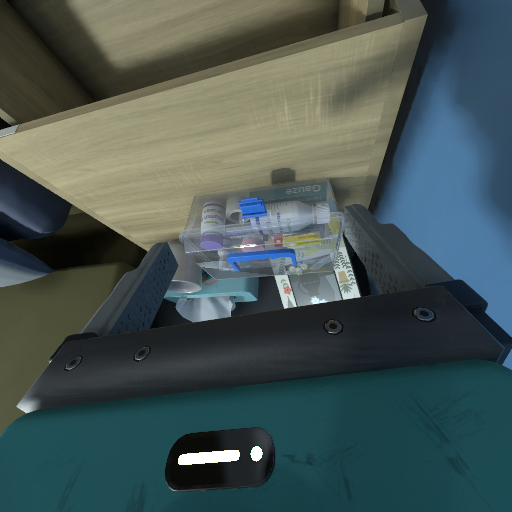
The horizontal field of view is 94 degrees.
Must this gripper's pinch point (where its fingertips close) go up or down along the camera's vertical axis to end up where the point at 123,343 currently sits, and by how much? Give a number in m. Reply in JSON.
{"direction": "down", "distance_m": 0.037}

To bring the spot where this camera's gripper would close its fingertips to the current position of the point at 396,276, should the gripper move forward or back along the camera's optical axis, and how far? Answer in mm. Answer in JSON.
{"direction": "back", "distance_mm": 64}

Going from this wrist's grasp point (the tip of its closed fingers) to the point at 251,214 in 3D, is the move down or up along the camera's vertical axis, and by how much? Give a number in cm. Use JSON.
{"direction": "up", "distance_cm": 4.4}

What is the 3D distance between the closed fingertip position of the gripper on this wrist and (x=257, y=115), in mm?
171

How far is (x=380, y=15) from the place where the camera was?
207 millimetres

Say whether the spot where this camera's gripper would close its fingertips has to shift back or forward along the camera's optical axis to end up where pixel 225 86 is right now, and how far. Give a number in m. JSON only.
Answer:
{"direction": "forward", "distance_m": 0.074}

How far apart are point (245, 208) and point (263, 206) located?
0.93 inches

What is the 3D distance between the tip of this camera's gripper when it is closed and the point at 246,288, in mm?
385

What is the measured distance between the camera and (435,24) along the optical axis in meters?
0.222

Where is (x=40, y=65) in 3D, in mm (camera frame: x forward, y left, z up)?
(333, 301, 266)

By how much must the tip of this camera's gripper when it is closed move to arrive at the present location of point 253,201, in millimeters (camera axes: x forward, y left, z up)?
(145, 2, 56)

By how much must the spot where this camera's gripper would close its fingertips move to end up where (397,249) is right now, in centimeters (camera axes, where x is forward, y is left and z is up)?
(-5.6, -5.7, -0.9)

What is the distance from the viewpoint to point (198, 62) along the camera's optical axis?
1.191ft

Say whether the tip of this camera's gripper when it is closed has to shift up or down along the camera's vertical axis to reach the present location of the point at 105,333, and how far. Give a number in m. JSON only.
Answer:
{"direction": "down", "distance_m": 0.042}

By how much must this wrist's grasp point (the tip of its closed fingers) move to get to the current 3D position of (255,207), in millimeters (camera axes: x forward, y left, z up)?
(156, 0, 51)

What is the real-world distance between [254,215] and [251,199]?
29mm

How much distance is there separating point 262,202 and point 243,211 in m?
0.031

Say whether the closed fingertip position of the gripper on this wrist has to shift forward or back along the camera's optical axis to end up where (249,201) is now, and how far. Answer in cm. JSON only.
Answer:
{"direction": "forward", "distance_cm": 14.5}

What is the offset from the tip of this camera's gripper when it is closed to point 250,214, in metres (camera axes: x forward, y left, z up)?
(0.167, 0.007, 0.044)

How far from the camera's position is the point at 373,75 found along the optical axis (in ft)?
0.714
